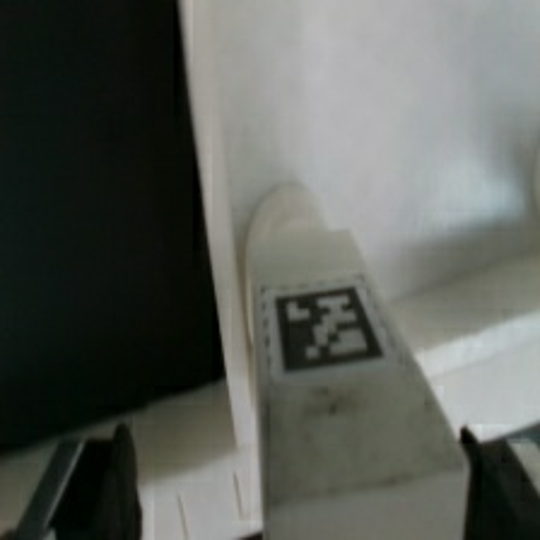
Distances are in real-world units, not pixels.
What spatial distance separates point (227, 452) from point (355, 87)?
3.38 inches

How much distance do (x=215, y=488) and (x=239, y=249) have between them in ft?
0.162

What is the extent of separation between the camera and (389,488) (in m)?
0.062

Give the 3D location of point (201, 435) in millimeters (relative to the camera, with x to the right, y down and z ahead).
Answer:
(-27, 35, 141)

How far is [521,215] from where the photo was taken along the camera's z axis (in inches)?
6.02

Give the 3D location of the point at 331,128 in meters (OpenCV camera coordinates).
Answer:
(0.021, -0.028, 0.139)

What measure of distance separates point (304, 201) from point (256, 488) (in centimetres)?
6.0

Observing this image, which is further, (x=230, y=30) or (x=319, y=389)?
(x=230, y=30)

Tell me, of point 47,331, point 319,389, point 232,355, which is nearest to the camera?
point 319,389

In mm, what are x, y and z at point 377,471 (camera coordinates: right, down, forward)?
(17, 19, 63)

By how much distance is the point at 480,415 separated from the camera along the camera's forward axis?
14.4 centimetres

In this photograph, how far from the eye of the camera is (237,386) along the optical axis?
12.9cm

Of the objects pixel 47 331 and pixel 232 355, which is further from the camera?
pixel 47 331

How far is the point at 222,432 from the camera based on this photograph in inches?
5.49

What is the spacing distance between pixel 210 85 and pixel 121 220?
0.055 metres

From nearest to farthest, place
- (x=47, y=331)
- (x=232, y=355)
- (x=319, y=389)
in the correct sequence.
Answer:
(x=319, y=389), (x=232, y=355), (x=47, y=331)

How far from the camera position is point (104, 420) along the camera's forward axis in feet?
0.513

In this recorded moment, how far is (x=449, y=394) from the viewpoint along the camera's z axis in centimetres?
14.2

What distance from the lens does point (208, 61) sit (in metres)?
0.105

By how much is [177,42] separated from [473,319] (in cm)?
12.3

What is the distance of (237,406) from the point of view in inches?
5.12

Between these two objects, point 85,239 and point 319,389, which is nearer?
point 319,389

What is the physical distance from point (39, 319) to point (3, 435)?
35 mm
